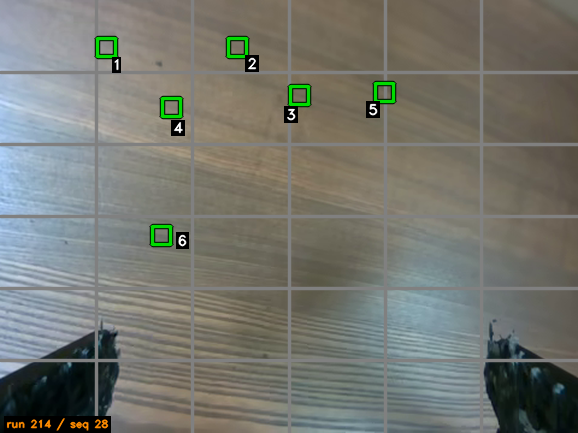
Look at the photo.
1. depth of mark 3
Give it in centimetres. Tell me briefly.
Roughly 42.8 cm.
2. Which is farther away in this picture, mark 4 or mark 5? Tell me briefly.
That's mark 5.
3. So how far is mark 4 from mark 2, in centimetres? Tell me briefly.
Approximately 9.6 cm.
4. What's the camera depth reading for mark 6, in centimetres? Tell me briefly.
That's 37.5 cm.
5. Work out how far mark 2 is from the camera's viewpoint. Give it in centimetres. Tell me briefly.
Roughly 40.8 cm from the viewpoint.
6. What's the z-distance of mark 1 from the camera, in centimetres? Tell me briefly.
36.7 cm, roughly.
